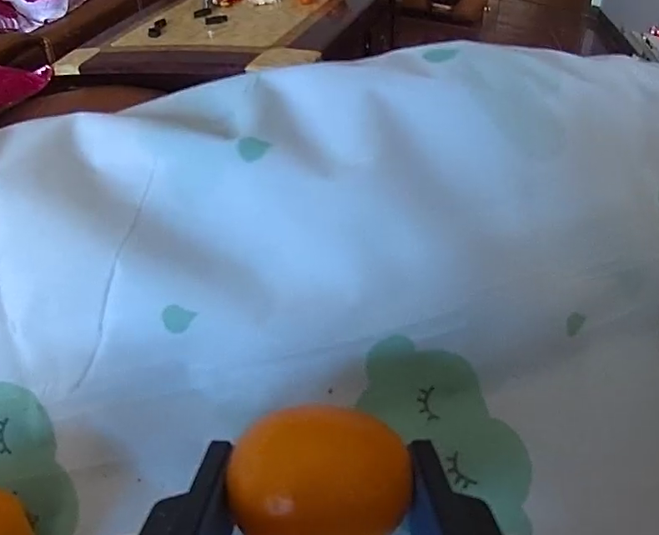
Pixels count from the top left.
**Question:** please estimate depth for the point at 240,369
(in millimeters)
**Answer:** around 131 mm

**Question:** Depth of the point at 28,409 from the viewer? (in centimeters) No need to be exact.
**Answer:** around 12 cm

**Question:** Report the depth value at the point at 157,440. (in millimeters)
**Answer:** around 126 mm

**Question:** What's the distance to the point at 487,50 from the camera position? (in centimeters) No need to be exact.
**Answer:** around 17 cm

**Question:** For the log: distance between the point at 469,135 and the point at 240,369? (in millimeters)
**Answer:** around 94 mm

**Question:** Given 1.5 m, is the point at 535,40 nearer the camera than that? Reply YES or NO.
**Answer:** NO

